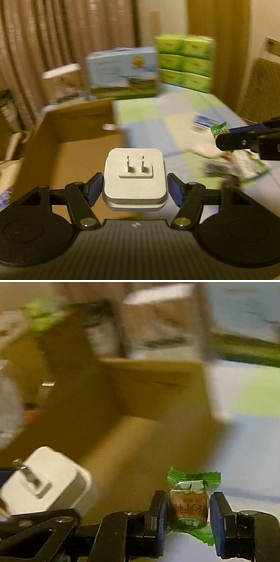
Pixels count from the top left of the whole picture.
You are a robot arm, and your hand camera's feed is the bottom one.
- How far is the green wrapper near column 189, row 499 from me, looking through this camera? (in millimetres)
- Roughly 131 millimetres from the viewpoint.
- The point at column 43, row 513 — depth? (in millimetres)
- About 196 millimetres from the camera.
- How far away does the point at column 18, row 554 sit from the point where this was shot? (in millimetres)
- 79 millimetres, roughly.
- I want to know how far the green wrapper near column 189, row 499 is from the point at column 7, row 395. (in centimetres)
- It comes to 128.3 centimetres.
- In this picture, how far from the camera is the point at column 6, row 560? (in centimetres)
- Its depth is about 6.6 centimetres.
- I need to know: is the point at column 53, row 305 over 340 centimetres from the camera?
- no
